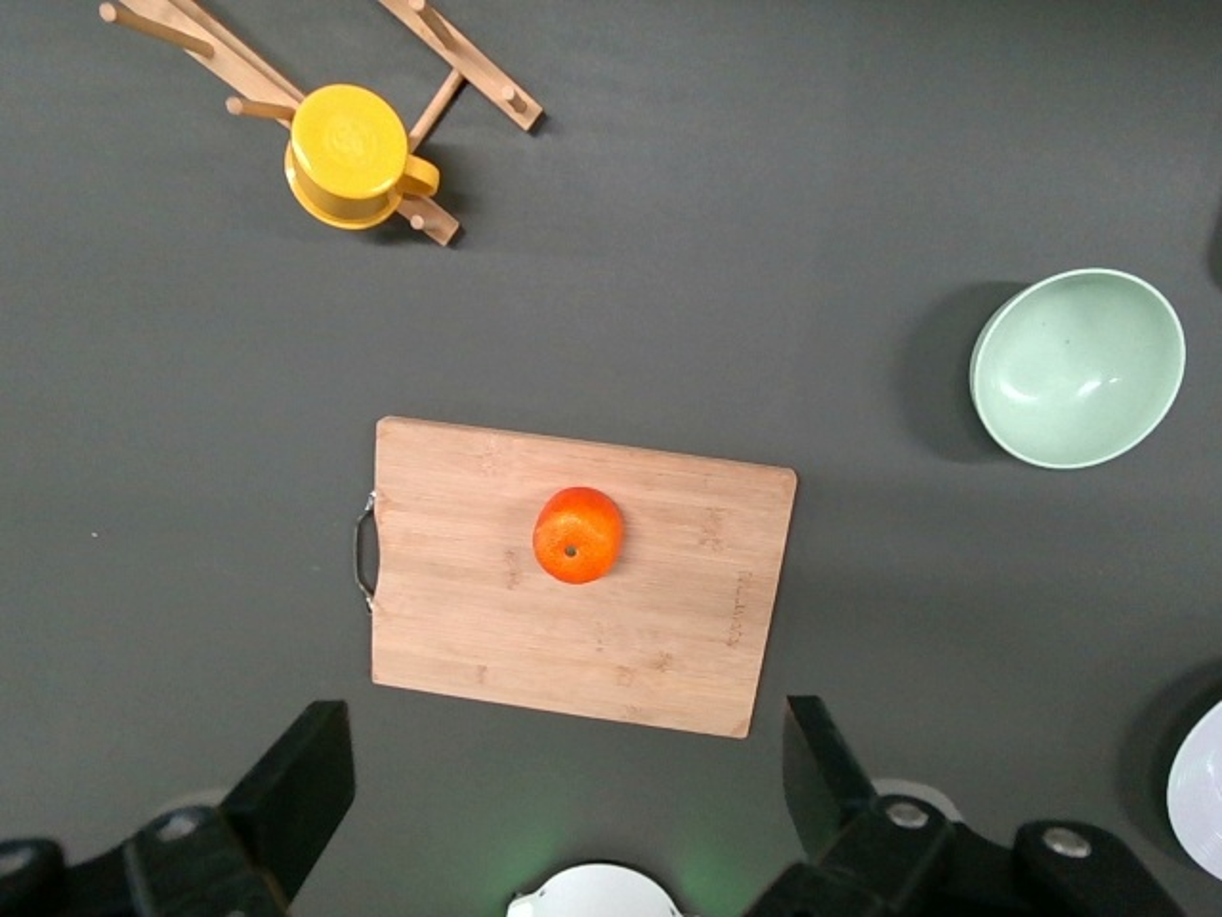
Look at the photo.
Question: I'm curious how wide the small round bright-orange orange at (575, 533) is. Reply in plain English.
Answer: About 2.6 inches across.

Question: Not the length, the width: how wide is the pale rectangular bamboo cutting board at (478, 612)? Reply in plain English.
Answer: About 12.9 inches across.

